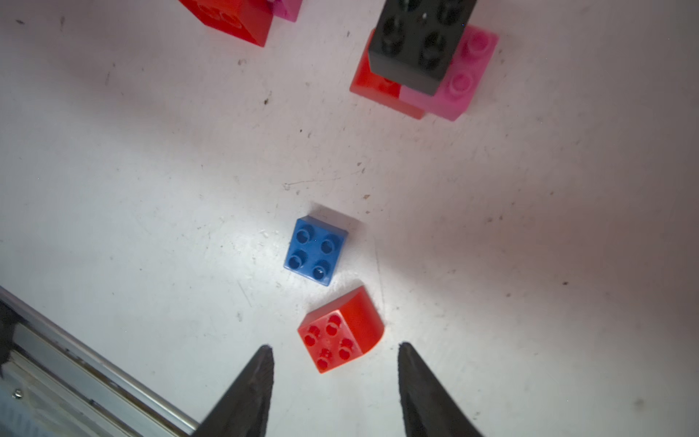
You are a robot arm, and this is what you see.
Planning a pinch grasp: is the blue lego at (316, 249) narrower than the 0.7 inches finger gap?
No
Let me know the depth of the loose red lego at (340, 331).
15.8 centimeters
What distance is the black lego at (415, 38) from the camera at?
9.9 centimeters
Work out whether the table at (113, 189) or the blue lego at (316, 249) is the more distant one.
The table
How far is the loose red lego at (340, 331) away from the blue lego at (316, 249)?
5.2 centimeters
